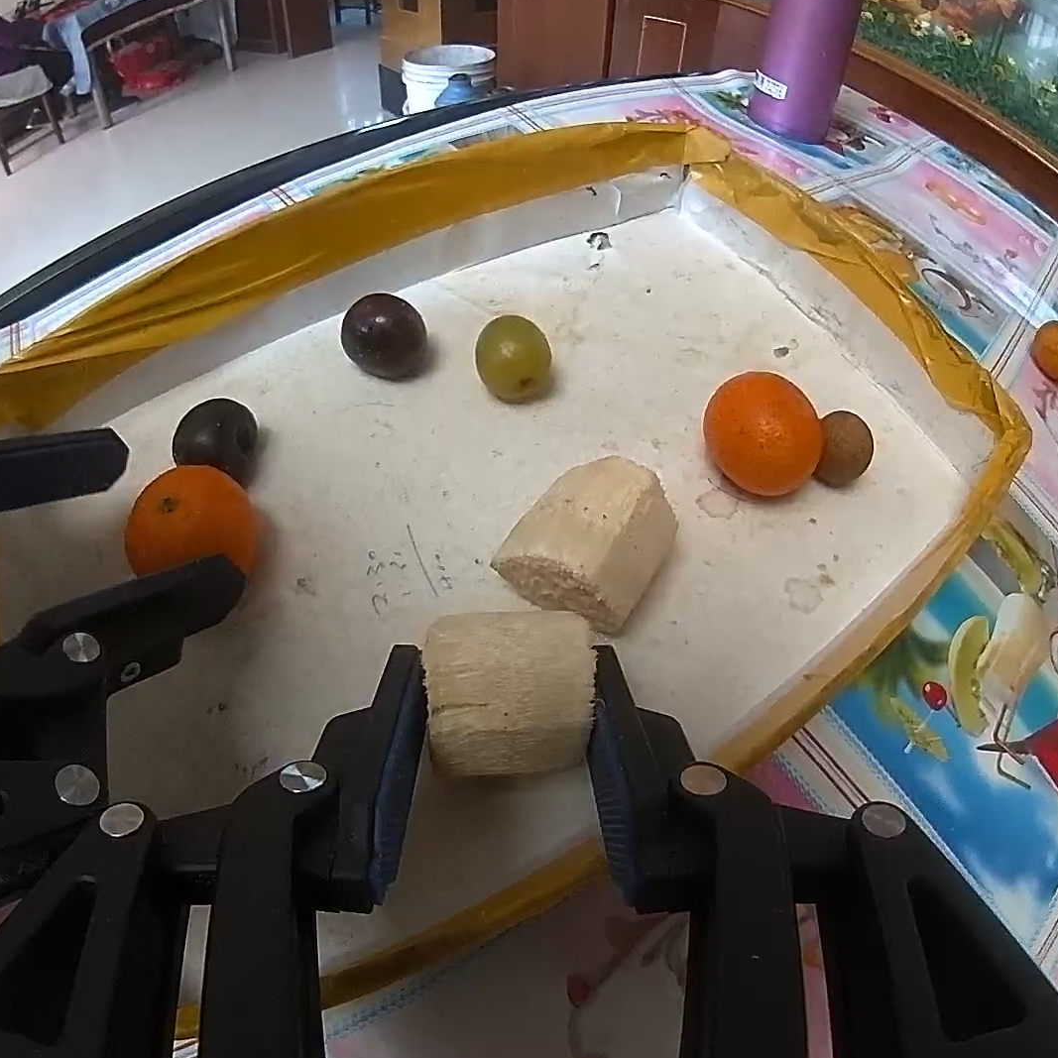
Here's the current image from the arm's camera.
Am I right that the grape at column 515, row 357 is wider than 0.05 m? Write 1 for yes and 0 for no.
0
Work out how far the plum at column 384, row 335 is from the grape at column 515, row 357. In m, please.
0.040
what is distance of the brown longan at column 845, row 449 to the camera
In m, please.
0.156
